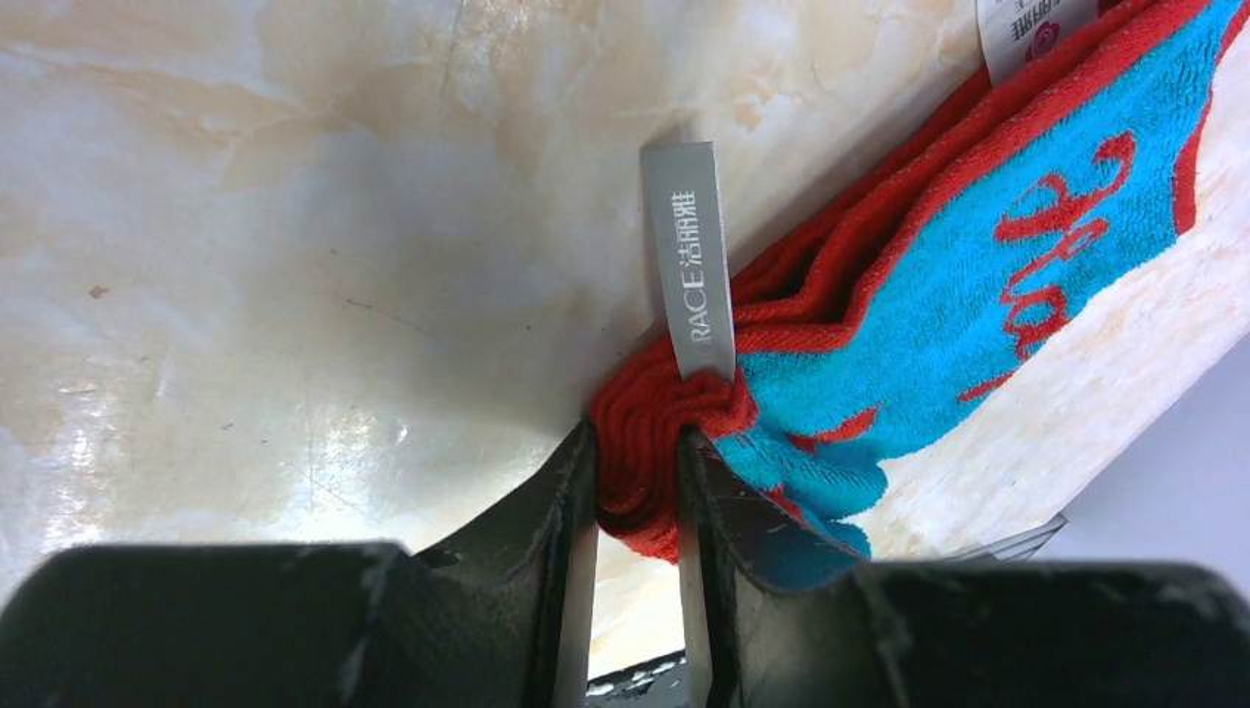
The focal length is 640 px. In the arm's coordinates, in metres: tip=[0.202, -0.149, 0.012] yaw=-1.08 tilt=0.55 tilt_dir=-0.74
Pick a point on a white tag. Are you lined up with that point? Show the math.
White tag: at (678, 168)
Where the gripper would land: (635, 436)
Gap right in the image ≈ 0.009 m
Gap up in the image ≈ 0.063 m
Image right, in the arm's axes = (cos(yaw), sin(yaw)) = (cos(-1.08), sin(-1.08)) = (0.471, -0.882)
Image up, in the arm's axes = (-sin(yaw), cos(yaw)) = (0.882, 0.471)
Move = gap right × image right + gap up × image up = 0.009 × (0.471, -0.882) + 0.063 × (0.882, 0.471) = (0.060, 0.022) m
Goal = tip + move = (0.202, -0.149) + (0.060, 0.022) = (0.262, -0.127) m
Distance to move = √(0.060² + 0.022²) = 0.064 m
Lined up (within 0.02 m)? 0.064 ≥ 0.02, so no
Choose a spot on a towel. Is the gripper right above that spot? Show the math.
Towel: at (899, 303)
Where the gripper would land: (635, 436)
Gap right in the image ≈ 0.073 m
Gap up in the image ≈ 0.016 m
Image right, in the arm's axes = (cos(yaw), sin(yaw)) = (cos(-1.08), sin(-1.08)) = (0.471, -0.882)
Image up, in the arm's axes = (-sin(yaw), cos(yaw)) = (0.882, 0.471)
Move = gap right × image right + gap up × image up = 0.073 × (0.471, -0.882) + 0.016 × (0.882, 0.471) = (0.048, -0.057) m
Goal = tip + move = (0.202, -0.149) + (0.048, -0.057) = (0.250, -0.206) m
Distance to move = √(0.048² + (-0.057)²) = 0.075 m
Lined up (within 0.02 m)? 0.075 ≥ 0.02, so no
